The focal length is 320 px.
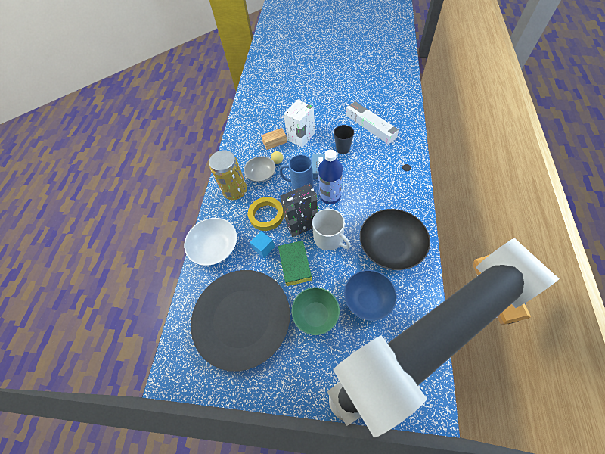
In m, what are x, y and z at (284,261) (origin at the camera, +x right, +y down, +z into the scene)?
(-0.049, 0.095, 0.892)

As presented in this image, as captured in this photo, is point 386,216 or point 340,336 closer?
point 340,336

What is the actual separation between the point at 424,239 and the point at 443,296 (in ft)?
0.522

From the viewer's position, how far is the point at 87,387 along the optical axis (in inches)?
56.37

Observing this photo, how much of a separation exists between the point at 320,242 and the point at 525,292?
1.850 ft

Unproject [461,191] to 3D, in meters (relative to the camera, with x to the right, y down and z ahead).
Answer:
(0.635, -0.140, 1.283)

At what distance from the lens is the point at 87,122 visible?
230.3cm

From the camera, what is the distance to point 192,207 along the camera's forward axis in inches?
73.70

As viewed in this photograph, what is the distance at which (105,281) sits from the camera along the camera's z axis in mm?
1678

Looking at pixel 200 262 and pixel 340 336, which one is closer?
pixel 340 336

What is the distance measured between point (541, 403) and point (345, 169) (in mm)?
793

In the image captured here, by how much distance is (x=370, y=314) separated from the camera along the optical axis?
827 millimetres

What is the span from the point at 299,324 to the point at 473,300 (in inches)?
20.45

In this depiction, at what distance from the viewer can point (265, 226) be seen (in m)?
0.961

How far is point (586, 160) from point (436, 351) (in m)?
2.188

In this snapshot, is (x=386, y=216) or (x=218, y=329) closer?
(x=218, y=329)

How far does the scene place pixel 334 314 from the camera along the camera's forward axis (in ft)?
2.695

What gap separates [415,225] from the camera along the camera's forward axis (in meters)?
0.916

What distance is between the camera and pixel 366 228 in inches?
36.39

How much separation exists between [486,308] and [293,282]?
570 mm

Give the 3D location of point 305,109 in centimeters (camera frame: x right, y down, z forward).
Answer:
(0.9, -38.7, 105.7)
